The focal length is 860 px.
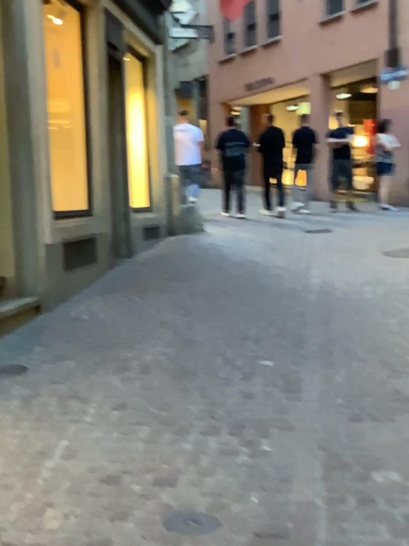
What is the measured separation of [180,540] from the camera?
270cm

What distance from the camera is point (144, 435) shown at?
373 centimetres

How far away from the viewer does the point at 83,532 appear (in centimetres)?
275

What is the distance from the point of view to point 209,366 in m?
4.87

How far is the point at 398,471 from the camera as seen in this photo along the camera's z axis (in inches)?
127

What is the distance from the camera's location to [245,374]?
184 inches

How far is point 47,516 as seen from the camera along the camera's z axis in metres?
2.88
